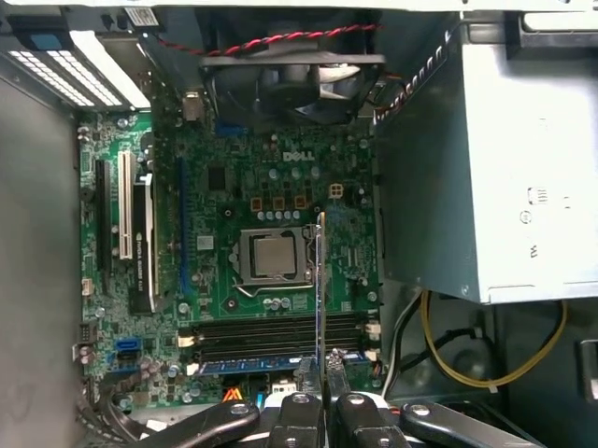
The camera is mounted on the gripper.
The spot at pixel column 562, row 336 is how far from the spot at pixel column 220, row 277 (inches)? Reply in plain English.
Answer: Straight-line distance, the spot at pixel column 220, row 277 to the spot at pixel column 562, row 336: 10.0 inches.
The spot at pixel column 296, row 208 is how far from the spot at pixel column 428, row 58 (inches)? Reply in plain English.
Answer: Straight-line distance, the spot at pixel column 428, row 58 to the spot at pixel column 296, row 208: 5.9 inches.
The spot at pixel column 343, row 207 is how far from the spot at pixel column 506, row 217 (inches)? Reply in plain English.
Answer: Straight-line distance, the spot at pixel column 506, row 217 to the spot at pixel column 343, row 207: 6.0 inches.
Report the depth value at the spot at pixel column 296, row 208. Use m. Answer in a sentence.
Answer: Looking through the camera, the spot at pixel column 296, row 208 is about 0.312 metres away.
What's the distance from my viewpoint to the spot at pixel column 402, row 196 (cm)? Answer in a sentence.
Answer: In this image, the depth of the spot at pixel column 402, row 196 is roughly 27.7 centimetres.
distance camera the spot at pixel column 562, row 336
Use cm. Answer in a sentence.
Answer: In this image, the depth of the spot at pixel column 562, row 336 is roughly 25.0 centimetres.
